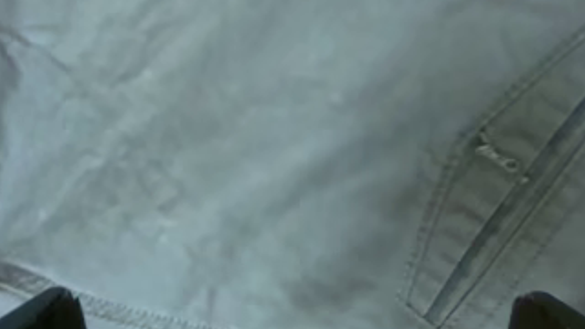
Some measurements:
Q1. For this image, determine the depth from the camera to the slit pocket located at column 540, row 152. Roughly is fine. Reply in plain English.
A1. Close to 8 inches.

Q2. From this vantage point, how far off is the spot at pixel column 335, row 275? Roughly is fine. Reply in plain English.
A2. 10 inches, roughly.

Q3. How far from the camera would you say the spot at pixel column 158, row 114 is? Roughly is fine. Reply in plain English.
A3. Roughly 10 inches.

